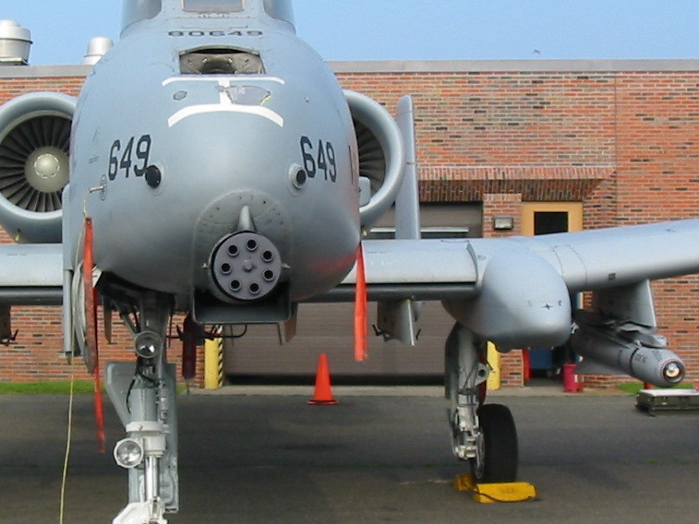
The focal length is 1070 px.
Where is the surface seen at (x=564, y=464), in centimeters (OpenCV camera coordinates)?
(217, 207, 1120)

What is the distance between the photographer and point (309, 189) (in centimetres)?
486

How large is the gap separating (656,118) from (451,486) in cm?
1070

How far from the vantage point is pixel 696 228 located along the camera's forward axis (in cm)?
1013

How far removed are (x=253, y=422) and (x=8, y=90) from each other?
768 centimetres

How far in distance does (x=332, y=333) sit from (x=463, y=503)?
32.3 ft

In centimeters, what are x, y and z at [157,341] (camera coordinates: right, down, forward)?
(-108, 45, 594)

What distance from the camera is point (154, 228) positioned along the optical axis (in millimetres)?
4842

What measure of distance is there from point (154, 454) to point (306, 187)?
1.83m

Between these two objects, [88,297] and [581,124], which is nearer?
[88,297]

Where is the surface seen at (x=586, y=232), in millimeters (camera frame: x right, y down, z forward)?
(2097, -259, 9864)

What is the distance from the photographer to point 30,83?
1831 centimetres

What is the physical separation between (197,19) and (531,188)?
1300 cm

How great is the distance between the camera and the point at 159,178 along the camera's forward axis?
15.7 feet

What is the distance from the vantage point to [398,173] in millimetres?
8651

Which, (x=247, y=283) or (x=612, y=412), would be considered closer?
(x=247, y=283)

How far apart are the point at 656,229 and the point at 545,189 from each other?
8.63 metres

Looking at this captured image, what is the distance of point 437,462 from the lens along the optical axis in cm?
1130

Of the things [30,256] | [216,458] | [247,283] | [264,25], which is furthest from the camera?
[216,458]

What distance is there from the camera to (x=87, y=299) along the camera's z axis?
5315mm

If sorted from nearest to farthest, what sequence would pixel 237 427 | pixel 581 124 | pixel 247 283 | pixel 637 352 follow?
1. pixel 247 283
2. pixel 637 352
3. pixel 237 427
4. pixel 581 124

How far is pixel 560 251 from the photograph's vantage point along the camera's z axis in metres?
9.40

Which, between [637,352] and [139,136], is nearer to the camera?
[139,136]
